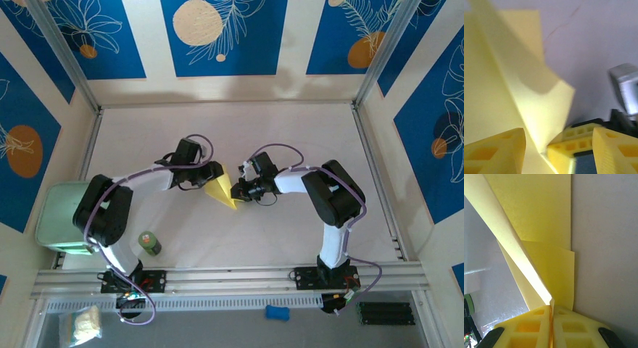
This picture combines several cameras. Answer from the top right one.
Along the viewing direction, how far away is the paper at 474,85 (millimetres)? No need to be exact. Spell it out.

One hundred eighteen millimetres.

In which lateral direction, left or right, does the paper at 474,85 sit relative to the gripper?

Left.

In the wrist cam, what up/down offset separates the end effector's pointing axis from the paper at 474,85 (millimetres)? No need to be exact. Spell it out.

Fifteen millimetres up.

